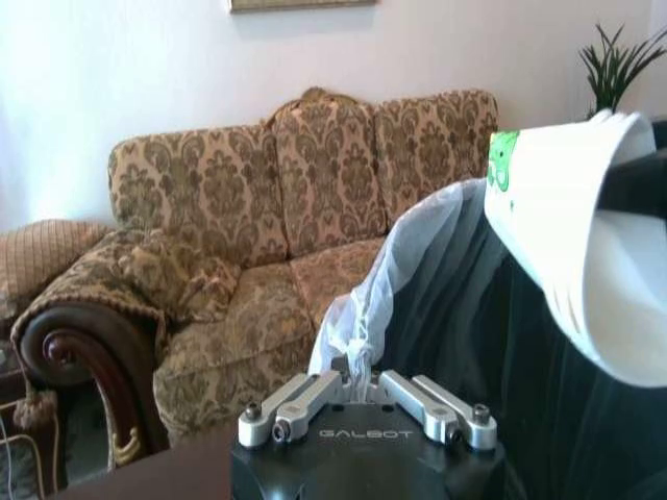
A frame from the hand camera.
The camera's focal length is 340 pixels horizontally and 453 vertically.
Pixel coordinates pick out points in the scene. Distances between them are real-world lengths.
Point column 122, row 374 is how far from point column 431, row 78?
1.98 metres
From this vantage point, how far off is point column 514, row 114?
2.32 metres
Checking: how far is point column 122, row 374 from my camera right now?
1.05 metres
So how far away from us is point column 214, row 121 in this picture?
1.82 metres
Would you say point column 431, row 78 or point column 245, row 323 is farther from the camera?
Point column 431, row 78
